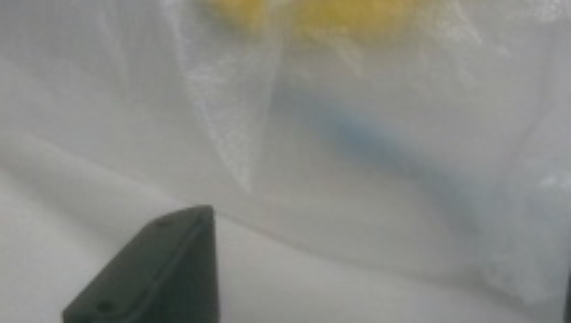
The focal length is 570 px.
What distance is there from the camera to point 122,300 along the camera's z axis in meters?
0.073

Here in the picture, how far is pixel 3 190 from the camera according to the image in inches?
11.05

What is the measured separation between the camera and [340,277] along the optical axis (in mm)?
218

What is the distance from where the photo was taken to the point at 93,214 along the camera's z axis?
26.1cm

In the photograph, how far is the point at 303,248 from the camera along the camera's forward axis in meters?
0.231

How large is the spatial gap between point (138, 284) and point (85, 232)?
0.189m

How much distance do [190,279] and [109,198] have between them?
0.192 m

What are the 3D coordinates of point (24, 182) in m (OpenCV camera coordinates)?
(-0.122, 0.011, 0.284)

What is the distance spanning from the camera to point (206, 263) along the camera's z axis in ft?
0.315

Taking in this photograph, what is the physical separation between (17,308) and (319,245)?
0.117m

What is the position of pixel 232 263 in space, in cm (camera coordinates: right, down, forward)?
(-2.0, 4.1, 22.9)

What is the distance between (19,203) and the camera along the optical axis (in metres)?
0.272

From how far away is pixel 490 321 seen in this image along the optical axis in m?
0.196

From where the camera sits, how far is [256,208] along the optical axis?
24.0 centimetres

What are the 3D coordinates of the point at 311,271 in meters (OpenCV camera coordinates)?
(0.011, 0.043, 0.222)
